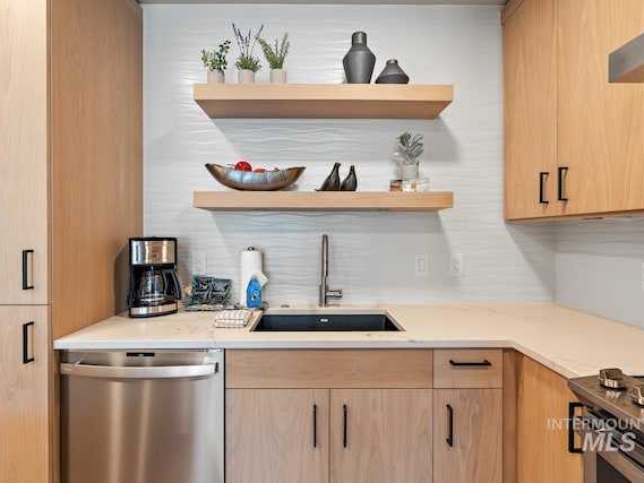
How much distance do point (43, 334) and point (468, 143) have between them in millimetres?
2030

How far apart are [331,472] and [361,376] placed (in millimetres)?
356

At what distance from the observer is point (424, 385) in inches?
59.5

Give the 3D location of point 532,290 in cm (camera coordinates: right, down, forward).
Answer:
(108, 25, 219)

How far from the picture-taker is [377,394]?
4.94 feet

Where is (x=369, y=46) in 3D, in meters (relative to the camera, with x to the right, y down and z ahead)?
(0.24, -1.00, 2.17)

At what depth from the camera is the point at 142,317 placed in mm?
1846

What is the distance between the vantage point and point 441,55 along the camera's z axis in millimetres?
2176

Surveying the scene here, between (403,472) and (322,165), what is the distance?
1.40 m

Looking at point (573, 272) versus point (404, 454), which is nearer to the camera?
point (404, 454)

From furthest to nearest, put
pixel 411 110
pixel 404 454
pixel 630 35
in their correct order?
1. pixel 411 110
2. pixel 404 454
3. pixel 630 35

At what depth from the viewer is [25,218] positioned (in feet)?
4.65

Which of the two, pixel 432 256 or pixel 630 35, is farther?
pixel 432 256

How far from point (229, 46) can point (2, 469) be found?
1.98 meters

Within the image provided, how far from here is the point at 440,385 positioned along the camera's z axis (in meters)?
1.51

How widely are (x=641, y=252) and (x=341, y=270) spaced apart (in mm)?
1241

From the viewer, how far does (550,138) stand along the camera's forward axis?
171cm

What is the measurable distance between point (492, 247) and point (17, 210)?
81.5 inches

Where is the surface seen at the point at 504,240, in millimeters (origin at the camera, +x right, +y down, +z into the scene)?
(939, -6, 2196)

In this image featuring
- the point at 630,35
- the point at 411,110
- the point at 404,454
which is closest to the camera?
the point at 630,35

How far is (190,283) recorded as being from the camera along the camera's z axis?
2.15m

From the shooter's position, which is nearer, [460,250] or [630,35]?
[630,35]

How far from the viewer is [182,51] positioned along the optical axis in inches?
84.5
